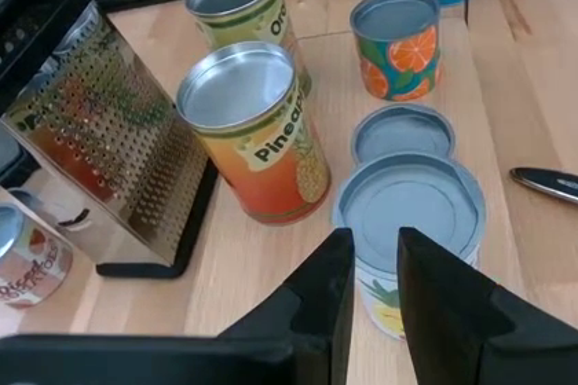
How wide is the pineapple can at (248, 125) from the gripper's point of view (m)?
0.060 m
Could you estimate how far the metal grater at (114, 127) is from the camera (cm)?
29.3 cm
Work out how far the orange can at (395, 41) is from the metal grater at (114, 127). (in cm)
19.6 cm
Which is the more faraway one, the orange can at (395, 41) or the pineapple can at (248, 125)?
the orange can
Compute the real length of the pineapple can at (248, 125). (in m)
0.116 m
